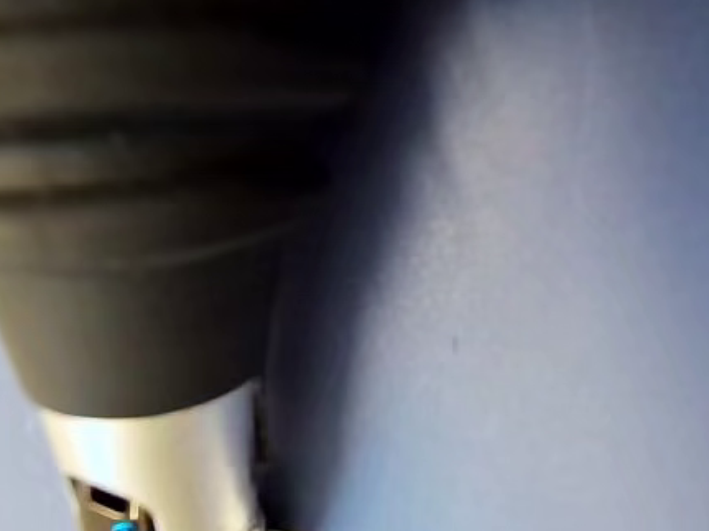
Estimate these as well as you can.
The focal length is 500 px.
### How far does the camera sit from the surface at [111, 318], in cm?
It's 7.9 centimeters away.

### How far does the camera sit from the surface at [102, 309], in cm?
It's 7.8 centimeters away.

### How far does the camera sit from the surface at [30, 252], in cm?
It's 7.4 centimeters away.

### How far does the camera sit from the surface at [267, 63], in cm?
It's 7.1 centimeters away.

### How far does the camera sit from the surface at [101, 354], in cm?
It's 8.2 centimeters away.

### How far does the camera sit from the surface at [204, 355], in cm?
It's 8.8 centimeters away.

